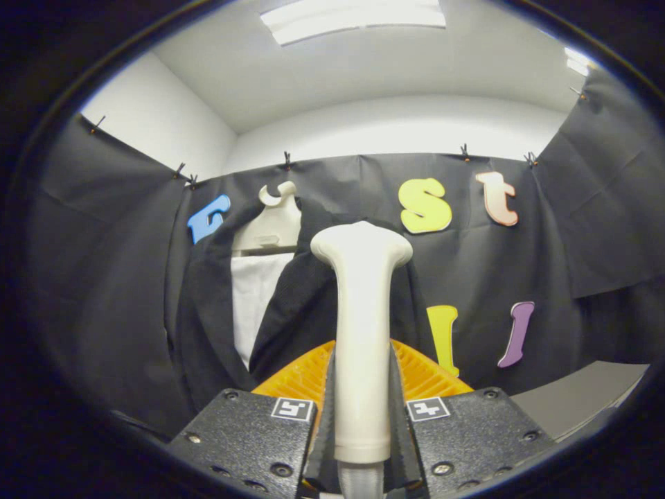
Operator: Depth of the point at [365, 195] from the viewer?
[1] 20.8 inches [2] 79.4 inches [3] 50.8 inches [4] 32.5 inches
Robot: [4] 32.5 inches
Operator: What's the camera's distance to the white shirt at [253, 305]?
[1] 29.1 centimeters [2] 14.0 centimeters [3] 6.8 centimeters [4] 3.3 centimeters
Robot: [1] 29.1 centimeters
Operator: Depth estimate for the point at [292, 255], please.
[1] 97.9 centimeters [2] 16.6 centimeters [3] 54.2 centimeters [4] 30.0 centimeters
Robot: [4] 30.0 centimeters
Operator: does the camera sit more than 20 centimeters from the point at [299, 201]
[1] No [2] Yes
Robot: [2] Yes
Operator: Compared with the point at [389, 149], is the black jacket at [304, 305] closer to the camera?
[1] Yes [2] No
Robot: [1] Yes
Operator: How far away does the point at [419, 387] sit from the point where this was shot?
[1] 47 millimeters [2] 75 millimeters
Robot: [2] 75 millimeters
